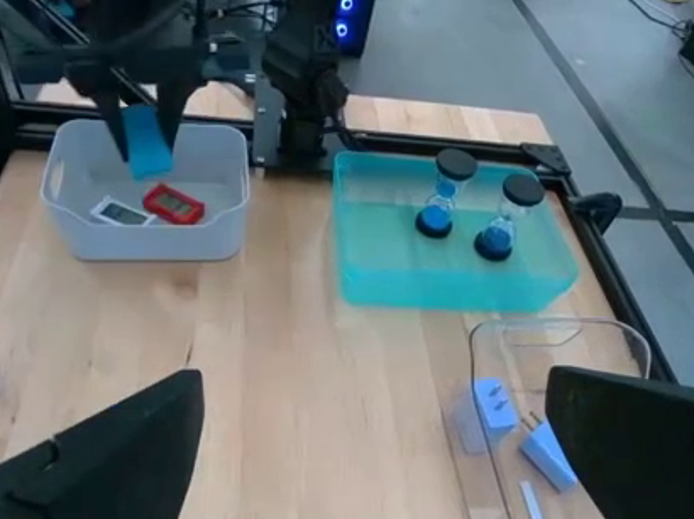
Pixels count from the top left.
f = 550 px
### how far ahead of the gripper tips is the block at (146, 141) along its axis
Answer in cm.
39.6 cm

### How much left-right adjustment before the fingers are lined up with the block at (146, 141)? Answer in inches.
Left 6.8 in

